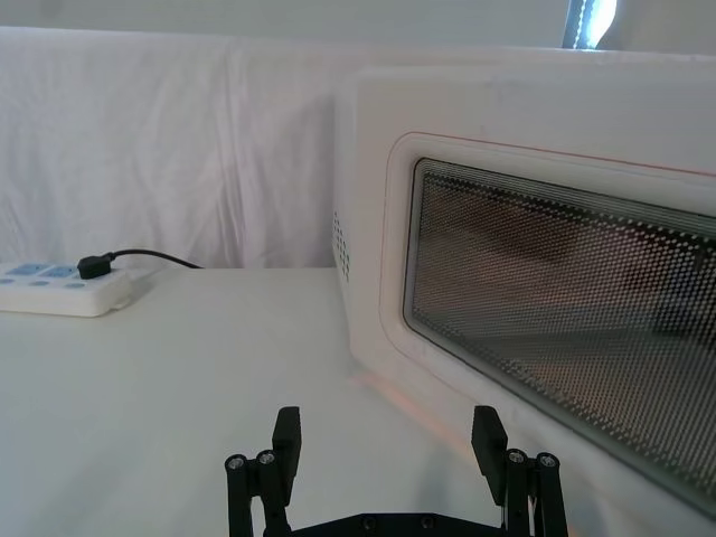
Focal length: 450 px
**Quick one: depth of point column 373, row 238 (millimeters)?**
Close to 335 millimeters.

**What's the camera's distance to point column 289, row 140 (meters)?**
Somewhere near 0.629 meters.

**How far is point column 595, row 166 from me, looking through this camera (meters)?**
Its depth is about 0.180 meters.

